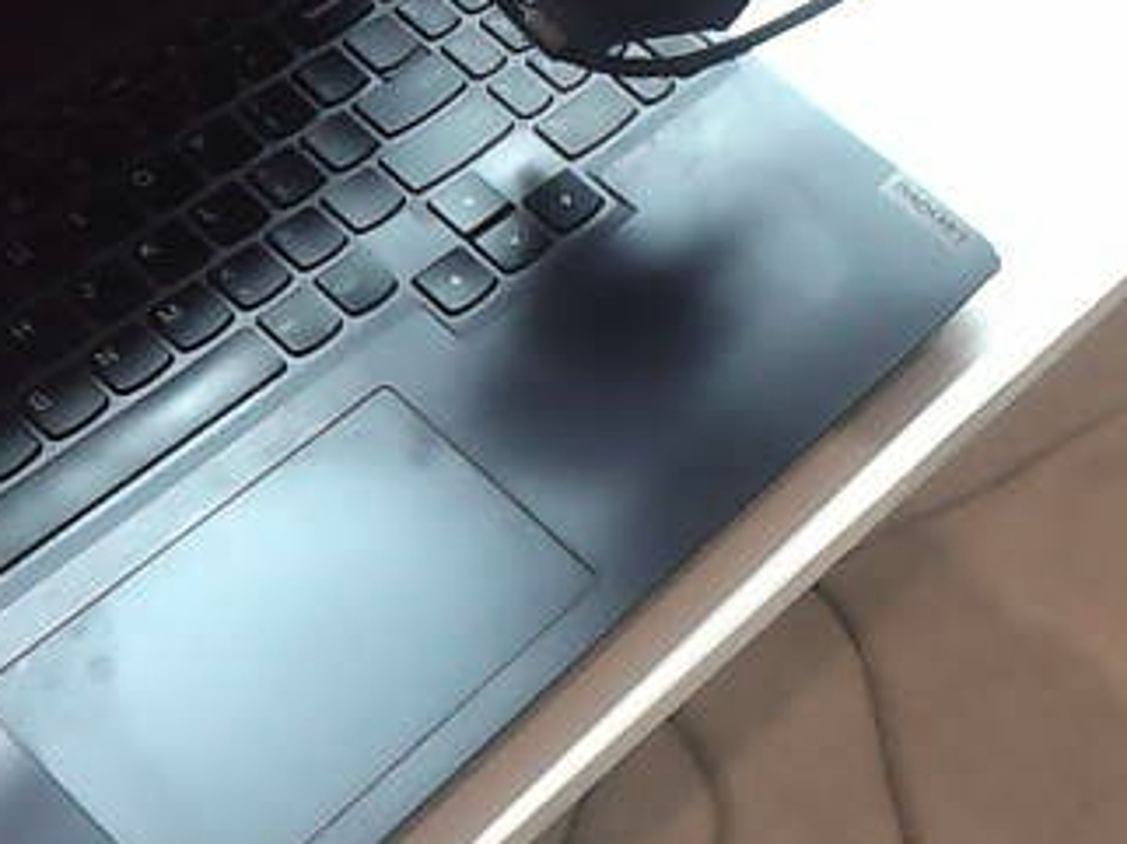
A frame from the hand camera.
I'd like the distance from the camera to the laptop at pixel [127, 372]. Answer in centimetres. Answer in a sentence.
It's 39.0 centimetres away.
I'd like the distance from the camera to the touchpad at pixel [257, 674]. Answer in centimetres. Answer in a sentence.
It's 36.1 centimetres away.
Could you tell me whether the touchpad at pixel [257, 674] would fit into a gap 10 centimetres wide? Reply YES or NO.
YES
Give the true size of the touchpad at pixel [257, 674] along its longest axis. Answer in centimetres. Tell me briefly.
Best guess, 12.0 centimetres.
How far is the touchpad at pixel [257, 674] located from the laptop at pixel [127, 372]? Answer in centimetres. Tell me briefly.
Approximately 8.7 centimetres.
